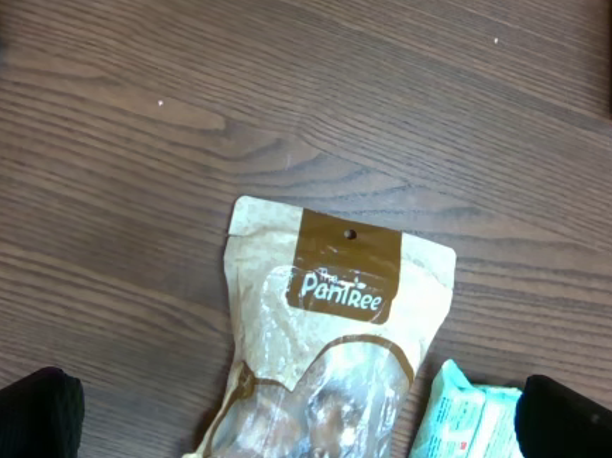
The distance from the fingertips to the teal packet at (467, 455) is 24.7 centimeters.
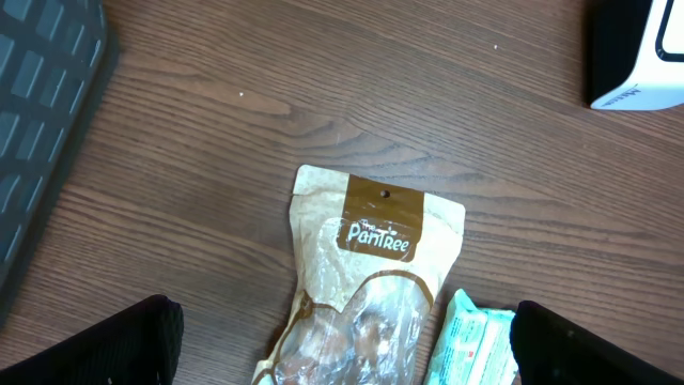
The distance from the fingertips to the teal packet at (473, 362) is 24.7 centimeters.
